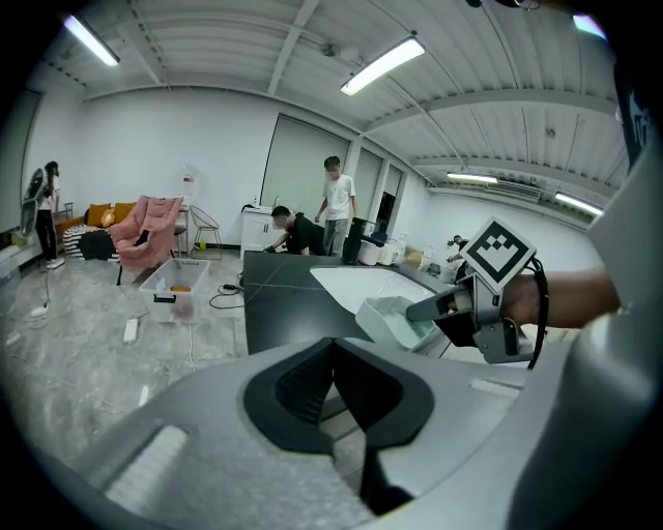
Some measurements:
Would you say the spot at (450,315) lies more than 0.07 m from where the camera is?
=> yep
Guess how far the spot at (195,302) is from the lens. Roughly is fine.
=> 0.9 m
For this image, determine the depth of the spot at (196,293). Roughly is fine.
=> 1.0 m
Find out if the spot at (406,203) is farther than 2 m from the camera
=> yep
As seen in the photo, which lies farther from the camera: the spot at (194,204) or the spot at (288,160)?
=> the spot at (288,160)
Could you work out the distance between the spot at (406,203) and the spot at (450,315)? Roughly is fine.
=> 4.7 m
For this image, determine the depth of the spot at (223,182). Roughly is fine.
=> 2.0 m
